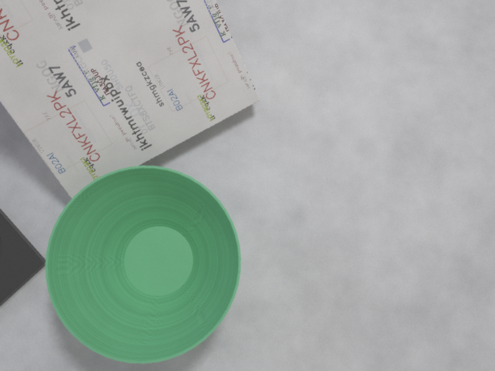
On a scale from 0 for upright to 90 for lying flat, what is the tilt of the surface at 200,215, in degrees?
33
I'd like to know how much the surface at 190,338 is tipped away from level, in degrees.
66
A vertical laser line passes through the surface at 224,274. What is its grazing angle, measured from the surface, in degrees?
31
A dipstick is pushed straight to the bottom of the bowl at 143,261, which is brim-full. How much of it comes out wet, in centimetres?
6
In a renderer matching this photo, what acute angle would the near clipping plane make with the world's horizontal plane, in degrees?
8
